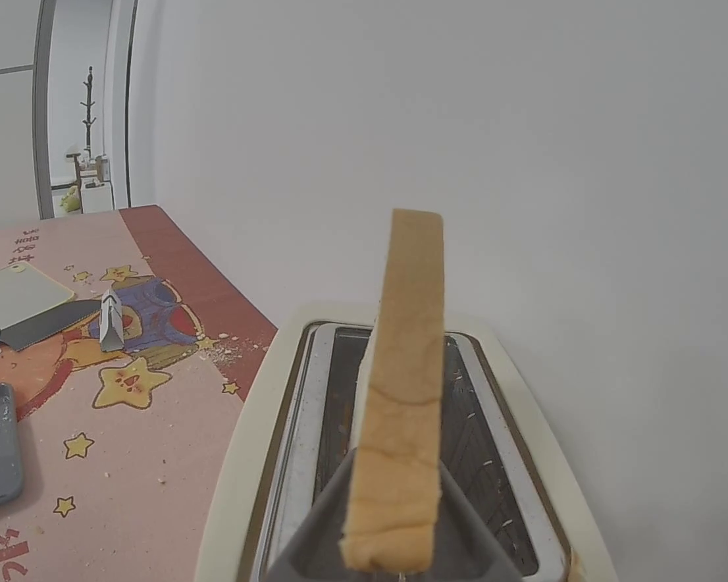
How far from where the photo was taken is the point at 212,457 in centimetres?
26.8

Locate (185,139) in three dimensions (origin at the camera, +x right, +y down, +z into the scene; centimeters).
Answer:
(-38.0, -31.1, 64.2)

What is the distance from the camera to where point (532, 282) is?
18.2cm

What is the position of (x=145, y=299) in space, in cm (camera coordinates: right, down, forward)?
(-33.4, 1.6, 47.8)

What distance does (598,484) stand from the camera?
0.17 m

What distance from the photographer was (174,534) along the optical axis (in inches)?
7.91

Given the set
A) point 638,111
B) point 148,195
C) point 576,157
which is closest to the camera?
point 638,111

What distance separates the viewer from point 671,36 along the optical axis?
94 millimetres

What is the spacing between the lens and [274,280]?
430 mm

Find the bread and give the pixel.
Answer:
[403,347]

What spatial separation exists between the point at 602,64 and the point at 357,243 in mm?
220

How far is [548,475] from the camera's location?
110 millimetres

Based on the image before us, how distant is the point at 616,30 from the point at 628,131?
0.173ft

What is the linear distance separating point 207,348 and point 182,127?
21.29 inches

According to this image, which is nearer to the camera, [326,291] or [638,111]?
[638,111]

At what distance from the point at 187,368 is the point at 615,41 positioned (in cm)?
45.8

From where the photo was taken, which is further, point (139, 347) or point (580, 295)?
point (139, 347)

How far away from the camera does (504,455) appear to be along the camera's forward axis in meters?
0.12
